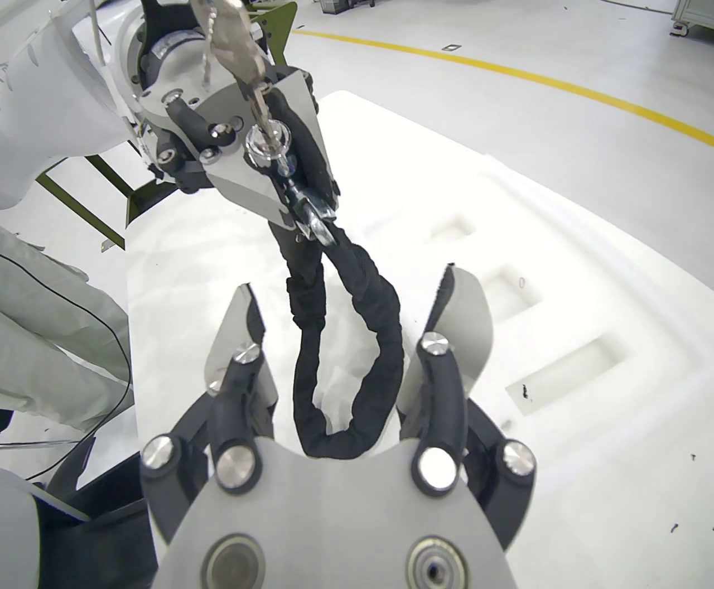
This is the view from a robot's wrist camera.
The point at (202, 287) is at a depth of 42.0cm.
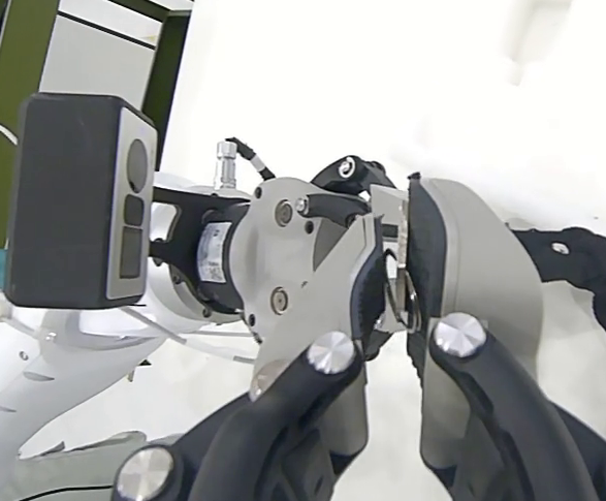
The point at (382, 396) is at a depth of 39.2cm.
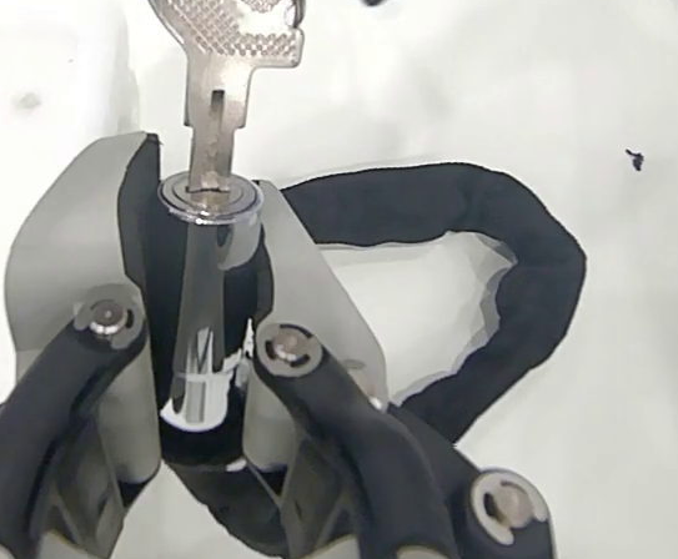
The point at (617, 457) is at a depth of 27.5cm.
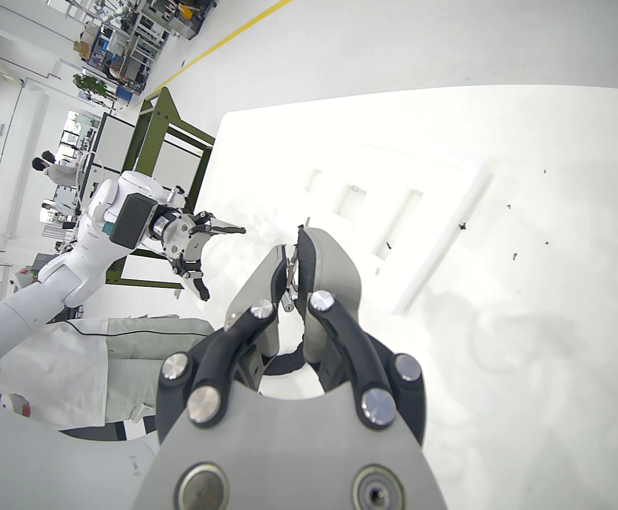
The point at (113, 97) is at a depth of 483.5cm.
